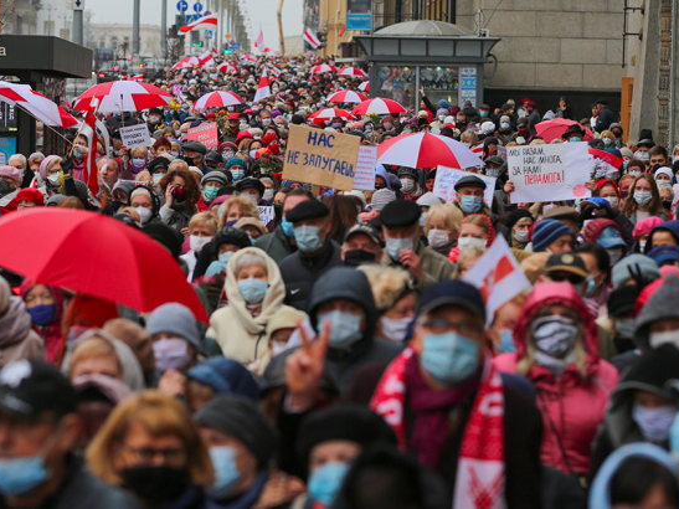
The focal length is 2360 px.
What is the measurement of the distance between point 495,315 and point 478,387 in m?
3.47

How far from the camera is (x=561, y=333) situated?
986cm

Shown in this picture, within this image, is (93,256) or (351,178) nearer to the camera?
(93,256)

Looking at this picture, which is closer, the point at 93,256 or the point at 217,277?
the point at 93,256

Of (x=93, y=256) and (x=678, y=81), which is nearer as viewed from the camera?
(x=93, y=256)

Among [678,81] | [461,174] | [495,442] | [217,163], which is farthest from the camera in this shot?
[678,81]

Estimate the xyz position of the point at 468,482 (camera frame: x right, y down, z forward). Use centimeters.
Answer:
(44, 78, 806)

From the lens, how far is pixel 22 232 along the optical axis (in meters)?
11.5

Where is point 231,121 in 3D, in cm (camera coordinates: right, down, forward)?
(-207, -255, 4521)

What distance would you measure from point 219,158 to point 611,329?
1758 cm

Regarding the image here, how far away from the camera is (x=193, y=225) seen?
17.8m

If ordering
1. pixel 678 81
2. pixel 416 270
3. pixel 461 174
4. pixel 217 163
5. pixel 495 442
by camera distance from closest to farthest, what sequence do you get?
pixel 495 442, pixel 416 270, pixel 461 174, pixel 217 163, pixel 678 81

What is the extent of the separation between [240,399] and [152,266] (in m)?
3.30

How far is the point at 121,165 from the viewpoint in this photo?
32487 millimetres

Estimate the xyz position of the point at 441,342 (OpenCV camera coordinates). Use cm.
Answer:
(35, 30, 812)

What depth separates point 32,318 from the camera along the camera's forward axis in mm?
13071

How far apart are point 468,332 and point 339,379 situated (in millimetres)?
2080

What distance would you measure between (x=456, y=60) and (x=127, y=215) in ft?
164

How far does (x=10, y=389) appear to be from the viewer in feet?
24.6

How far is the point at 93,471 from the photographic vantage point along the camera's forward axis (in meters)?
7.69

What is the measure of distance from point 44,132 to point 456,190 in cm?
1728

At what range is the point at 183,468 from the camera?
24.6 feet

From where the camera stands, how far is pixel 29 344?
1169 centimetres
